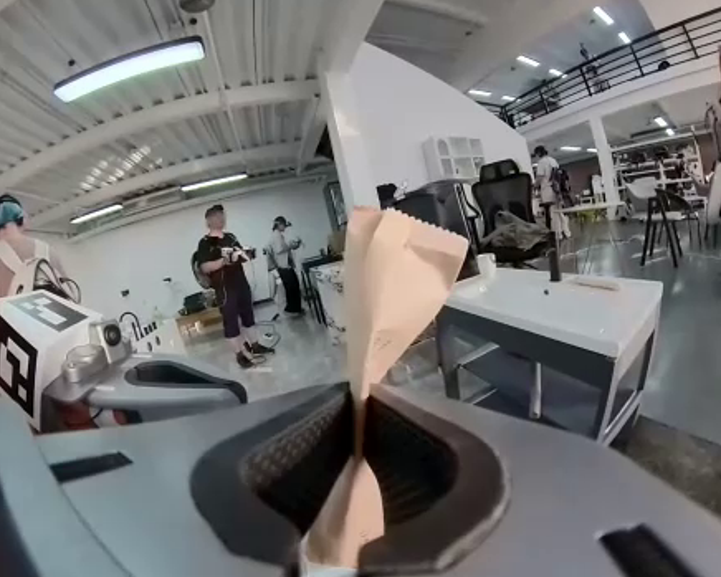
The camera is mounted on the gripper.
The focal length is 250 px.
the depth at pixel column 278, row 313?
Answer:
around 166.9 inches
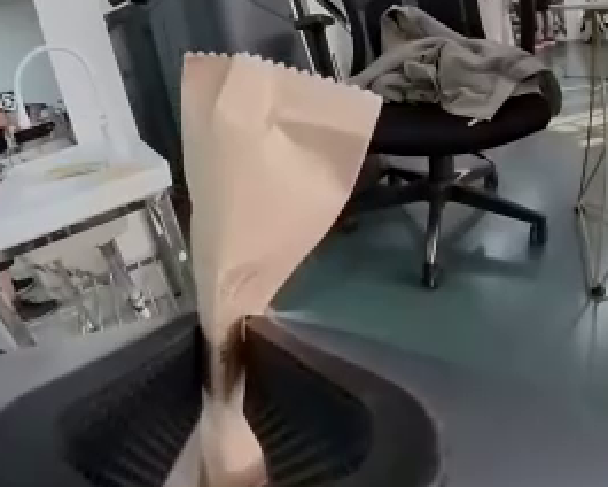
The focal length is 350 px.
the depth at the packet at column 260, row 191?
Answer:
around 3.5 inches
